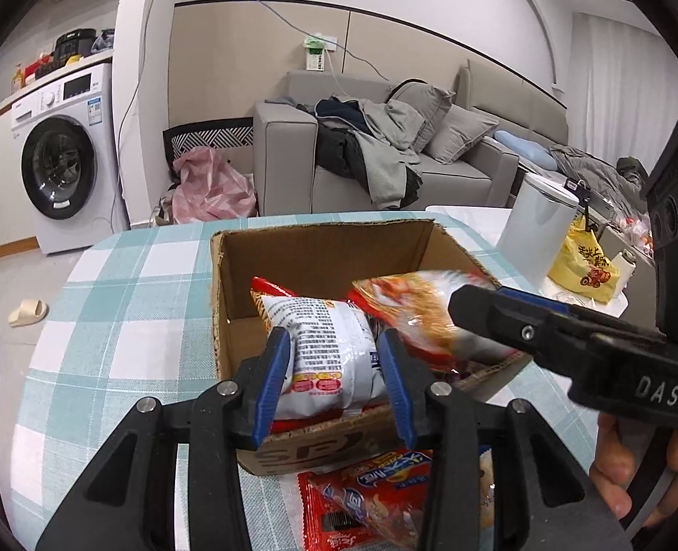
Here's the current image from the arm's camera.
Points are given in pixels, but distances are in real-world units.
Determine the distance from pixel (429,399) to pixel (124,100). roughly 165.4 cm
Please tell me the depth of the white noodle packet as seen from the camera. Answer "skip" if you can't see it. Maybe 16.3 cm.
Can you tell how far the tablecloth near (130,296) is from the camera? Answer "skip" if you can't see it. The camera is 32.9 cm from the tablecloth near (130,296).
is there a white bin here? Yes.
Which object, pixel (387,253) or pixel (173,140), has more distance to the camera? It's pixel (173,140).
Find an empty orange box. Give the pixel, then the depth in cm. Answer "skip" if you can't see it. skip
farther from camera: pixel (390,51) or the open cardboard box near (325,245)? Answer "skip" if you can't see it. Probably pixel (390,51).
